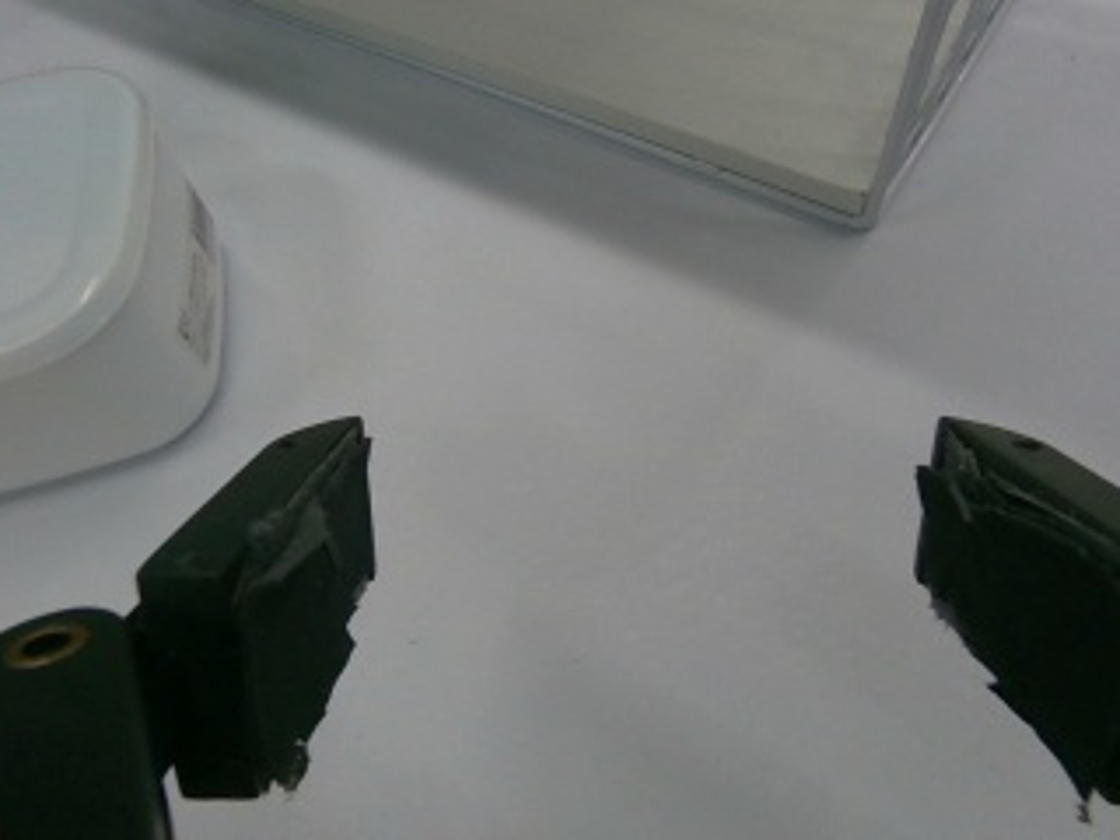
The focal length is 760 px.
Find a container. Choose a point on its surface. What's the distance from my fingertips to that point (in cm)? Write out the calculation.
Where the fingertips would meet: at (639, 464), depth ≈ 11.2 cm
Container: at (33, 292), depth ≈ 18.5 cm
Forward = object depth - fingertip depth = 18.5 - 11.2 = 7.3 cm
Right of the fingertips ≈ -14.3 cm
Down from the fingertips ≈ -3.8 cm
Straight-line distance = √(forward² + right² + down²) = √(7.3² + (-14.3)² + (-3.8)²) = 16.5 cm
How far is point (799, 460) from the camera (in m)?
0.211
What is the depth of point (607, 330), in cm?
24.0
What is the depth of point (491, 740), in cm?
18.3
